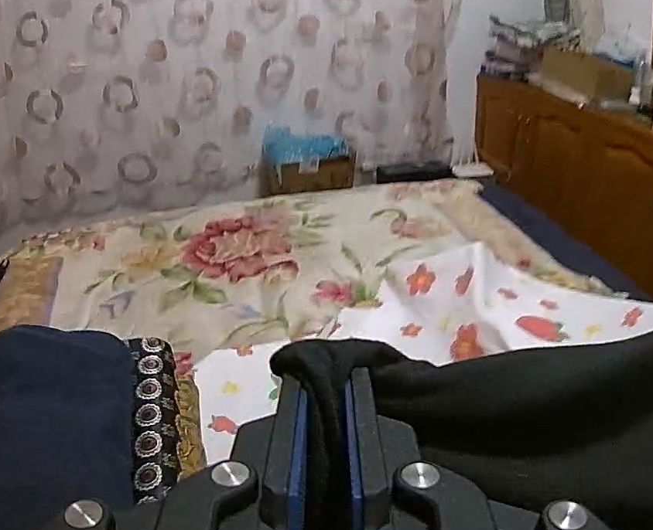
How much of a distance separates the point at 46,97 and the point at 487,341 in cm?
176.1

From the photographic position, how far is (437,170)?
6.712ft

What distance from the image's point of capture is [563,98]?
1549mm

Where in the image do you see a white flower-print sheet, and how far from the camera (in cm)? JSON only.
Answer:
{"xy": [464, 304], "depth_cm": 65.5}

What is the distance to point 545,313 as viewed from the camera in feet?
2.03

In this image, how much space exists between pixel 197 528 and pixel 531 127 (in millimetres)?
1994

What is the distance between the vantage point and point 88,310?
0.85 meters

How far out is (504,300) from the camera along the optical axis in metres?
0.65

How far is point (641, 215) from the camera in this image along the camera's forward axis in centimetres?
130.2

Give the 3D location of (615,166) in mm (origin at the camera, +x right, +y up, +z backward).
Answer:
(968, 334, -1376)

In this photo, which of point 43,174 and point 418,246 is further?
point 43,174

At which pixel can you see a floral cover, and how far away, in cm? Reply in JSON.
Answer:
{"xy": [217, 257], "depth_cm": 103.2}

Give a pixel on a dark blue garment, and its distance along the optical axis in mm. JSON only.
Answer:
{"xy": [13, 429], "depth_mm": 156}

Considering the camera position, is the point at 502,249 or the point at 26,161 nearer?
the point at 502,249

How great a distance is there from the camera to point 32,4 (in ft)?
4.42

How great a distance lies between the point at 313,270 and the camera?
3.209ft

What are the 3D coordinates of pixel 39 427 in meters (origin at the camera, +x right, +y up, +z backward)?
(-0.119, -0.067, -0.165)

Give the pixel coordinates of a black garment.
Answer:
[647,429]

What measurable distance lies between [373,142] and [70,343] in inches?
74.68

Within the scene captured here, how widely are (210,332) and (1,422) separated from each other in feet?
2.15

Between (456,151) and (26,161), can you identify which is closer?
(26,161)
